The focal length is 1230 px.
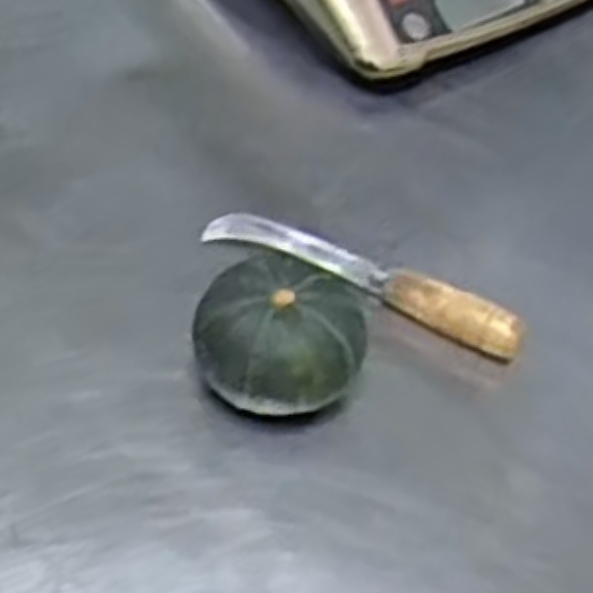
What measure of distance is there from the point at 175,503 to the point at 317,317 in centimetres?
12.5

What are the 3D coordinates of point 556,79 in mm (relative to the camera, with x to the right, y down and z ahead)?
(187, -157, 896)

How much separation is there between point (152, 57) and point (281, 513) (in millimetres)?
399

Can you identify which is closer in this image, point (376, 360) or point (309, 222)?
point (376, 360)

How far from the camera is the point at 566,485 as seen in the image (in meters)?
0.690

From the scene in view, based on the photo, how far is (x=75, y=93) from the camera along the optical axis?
0.842m

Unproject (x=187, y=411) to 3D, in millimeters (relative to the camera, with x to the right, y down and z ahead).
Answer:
(-62, 65, 706)

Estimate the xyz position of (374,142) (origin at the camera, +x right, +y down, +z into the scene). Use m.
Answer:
(0.053, -0.107, 0.851)

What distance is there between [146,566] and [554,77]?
1.561 feet

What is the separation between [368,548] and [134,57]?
1.410 ft

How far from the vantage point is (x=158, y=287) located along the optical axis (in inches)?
30.07

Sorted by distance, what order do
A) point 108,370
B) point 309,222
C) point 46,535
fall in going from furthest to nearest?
point 309,222 → point 108,370 → point 46,535

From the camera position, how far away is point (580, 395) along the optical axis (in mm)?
728

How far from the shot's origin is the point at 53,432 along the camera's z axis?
0.683 metres

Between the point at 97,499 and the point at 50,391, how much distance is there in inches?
3.07

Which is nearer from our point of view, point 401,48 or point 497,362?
point 497,362

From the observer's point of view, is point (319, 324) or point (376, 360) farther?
point (376, 360)

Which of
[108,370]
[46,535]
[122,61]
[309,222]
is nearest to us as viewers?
[46,535]

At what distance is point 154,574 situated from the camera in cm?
63.1

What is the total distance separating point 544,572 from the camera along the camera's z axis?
2.149 feet

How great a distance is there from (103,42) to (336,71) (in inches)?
7.05

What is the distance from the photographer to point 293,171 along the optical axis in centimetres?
82.9

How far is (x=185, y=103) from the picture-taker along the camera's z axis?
0.868 m
